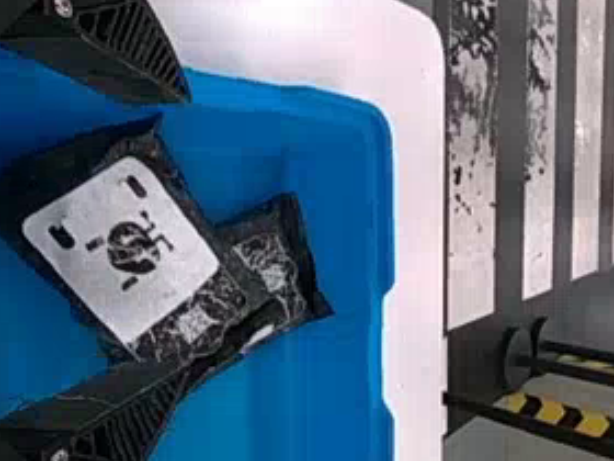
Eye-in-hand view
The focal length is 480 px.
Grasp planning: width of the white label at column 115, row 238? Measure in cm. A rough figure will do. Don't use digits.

five centimetres

